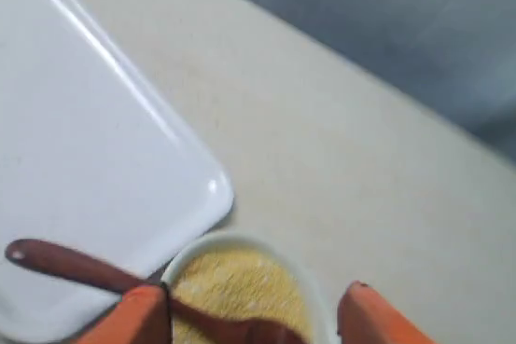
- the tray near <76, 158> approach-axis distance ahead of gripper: 196 millimetres
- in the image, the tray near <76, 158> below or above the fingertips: above
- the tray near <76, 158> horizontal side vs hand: left
